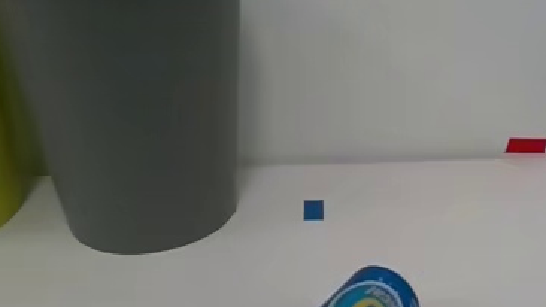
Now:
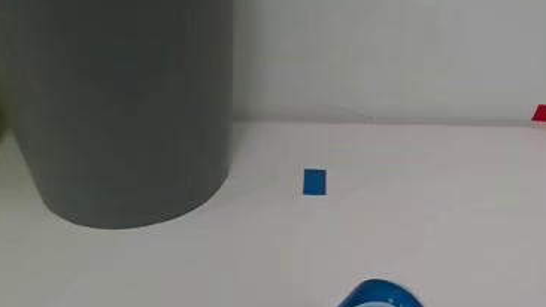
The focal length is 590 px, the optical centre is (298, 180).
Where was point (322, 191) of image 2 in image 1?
[321, 216]
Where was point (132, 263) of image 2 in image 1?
[154, 278]
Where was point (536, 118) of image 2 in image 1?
[508, 150]
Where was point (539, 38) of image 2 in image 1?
[503, 79]
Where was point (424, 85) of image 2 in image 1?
[407, 126]
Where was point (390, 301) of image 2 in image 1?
[380, 280]
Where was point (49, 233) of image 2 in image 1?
[80, 259]
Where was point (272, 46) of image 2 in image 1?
[270, 98]
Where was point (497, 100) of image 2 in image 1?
[473, 136]
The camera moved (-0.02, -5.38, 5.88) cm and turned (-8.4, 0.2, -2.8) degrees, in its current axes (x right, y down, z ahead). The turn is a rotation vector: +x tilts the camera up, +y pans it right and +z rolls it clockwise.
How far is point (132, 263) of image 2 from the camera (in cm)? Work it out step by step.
Match in image 1: (154, 278)
Lens distortion: small
With the camera's turn undone = (154, 278) rotated by (8.4, -0.2, 2.8) degrees = (151, 184)
Parallax in y = 184 - 263 = -79 px
Pixels from centre = 184 - 180 = 4 px
Depth = (focal length × move down - pixels from centre × move ahead) / parallax = (590 × (-5.38) - 4 × 5.88) / (-79) = (-3174.2 - 23.52) / (-79) = -3197.72 / (-79) = 40.5 cm
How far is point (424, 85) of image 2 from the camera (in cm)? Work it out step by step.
Match in image 1: (407, 126)
Lens distortion: small
With the camera's turn undone = (407, 126) rotated by (8.4, -0.2, 2.8) degrees = (412, 43)
Parallax in y = 43 - 85 = -42 px
Pixels from centre = 43 - 180 = -137 px
Depth = (focal length × move down - pixels from centre × move ahead) / parallax = (590 × (-5.38) - (-137) × 5.88) / (-42) = (-3174.2 - (-805.56)) / (-42) = -2368.64 / (-42) = 56.4 cm
